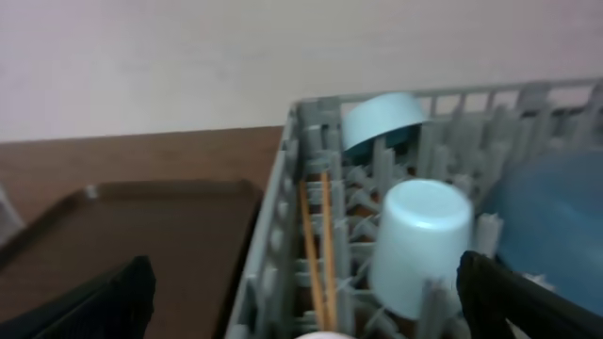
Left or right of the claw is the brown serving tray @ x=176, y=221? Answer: Left, I think.
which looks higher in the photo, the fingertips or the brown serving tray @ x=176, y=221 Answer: The brown serving tray @ x=176, y=221 is higher in the photo.
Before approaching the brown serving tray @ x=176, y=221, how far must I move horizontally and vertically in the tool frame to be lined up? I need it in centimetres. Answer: Shift 15.8 cm to the left and 15.4 cm down.
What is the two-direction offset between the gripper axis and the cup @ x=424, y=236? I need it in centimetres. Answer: The sideways and vertical offset from the gripper's axis to the cup @ x=424, y=236 is 8.0 cm to the right and 5.0 cm down.
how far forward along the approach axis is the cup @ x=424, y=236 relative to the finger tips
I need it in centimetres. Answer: Something like 8.7 cm.
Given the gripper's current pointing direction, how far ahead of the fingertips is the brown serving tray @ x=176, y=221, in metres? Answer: I'd say 0.254 m.
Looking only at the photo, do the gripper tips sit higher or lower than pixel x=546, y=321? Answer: The gripper tips are higher in the photo.
